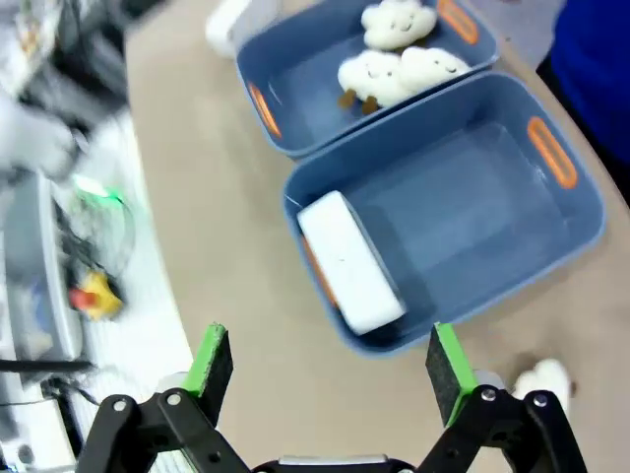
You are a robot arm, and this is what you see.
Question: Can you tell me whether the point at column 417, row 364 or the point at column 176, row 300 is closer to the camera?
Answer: The point at column 417, row 364.

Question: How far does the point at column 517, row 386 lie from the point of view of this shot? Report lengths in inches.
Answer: 11.7 inches.

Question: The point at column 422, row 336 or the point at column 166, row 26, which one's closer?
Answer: The point at column 422, row 336.

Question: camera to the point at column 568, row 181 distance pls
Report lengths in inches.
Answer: 11.4 inches.

